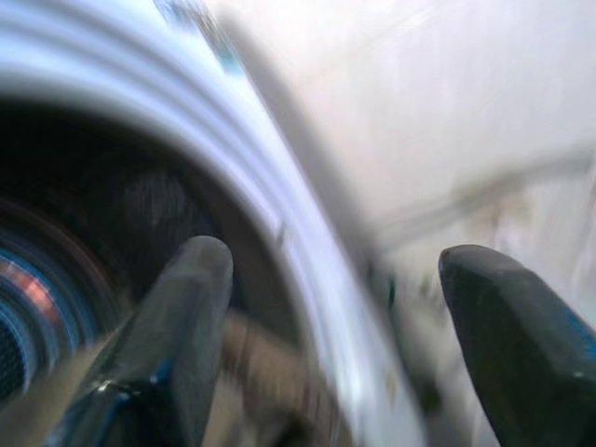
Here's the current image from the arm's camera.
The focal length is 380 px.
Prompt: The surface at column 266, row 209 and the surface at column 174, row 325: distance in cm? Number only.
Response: 28.9

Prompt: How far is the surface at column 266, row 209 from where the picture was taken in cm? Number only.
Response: 34.8

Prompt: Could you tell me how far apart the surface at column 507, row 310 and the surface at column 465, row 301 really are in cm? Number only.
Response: 1.7

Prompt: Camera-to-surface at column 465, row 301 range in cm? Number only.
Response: 8.5

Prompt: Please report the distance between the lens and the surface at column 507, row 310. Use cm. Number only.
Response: 6.9

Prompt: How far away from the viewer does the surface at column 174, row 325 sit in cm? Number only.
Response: 6.1

